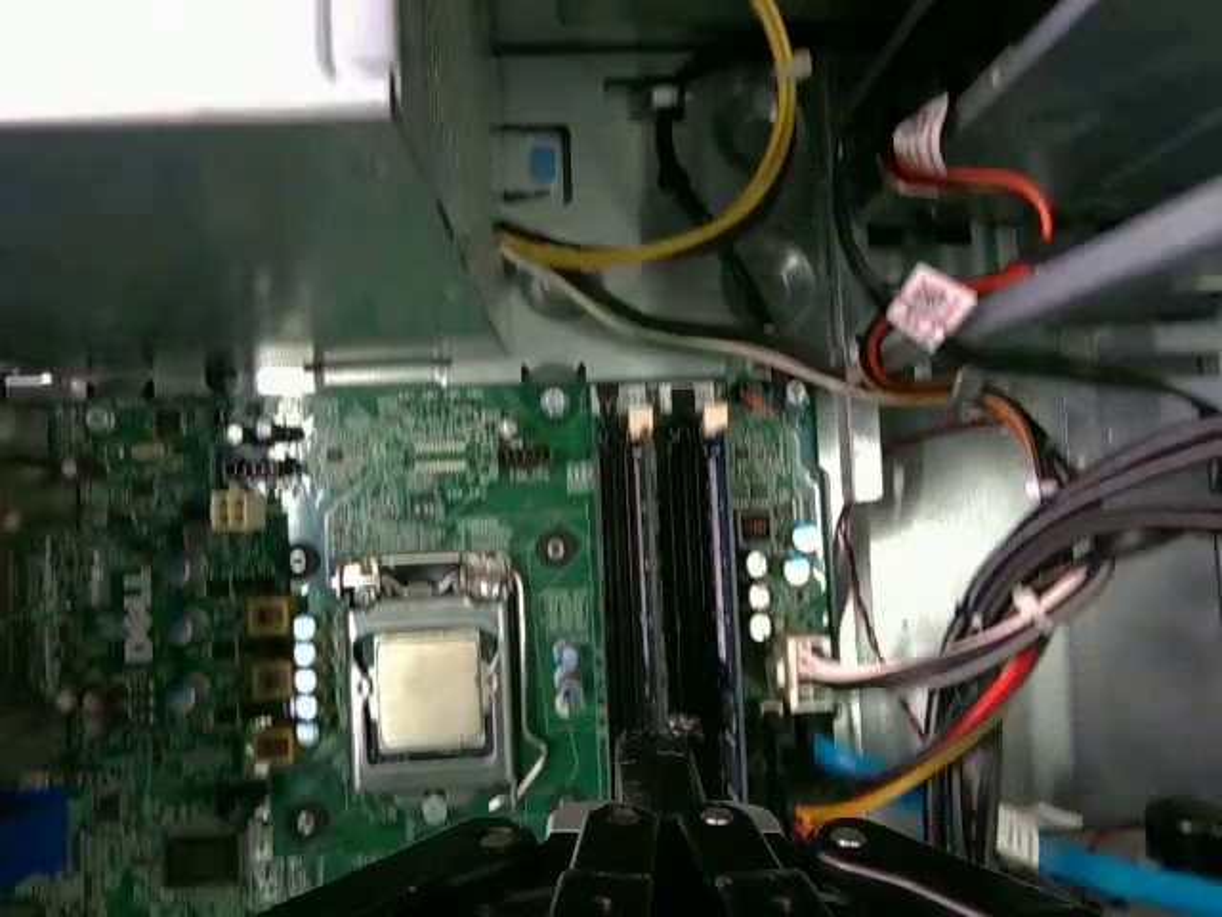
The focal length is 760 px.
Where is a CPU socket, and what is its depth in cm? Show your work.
Location: (430, 660)
Edges: (430, 554), (430, 791)
Span in the image = 791 − 554 = 237 px
Physical span ≈ 6.7 cm
Depth = focal length × physical span / span in the image = 760 × 6.7 / 237 = 21.5 cm
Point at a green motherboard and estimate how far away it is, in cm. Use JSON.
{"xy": [316, 625], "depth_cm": 21.4}
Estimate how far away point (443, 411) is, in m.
0.225
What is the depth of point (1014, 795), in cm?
24.6
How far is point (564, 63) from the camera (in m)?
0.243
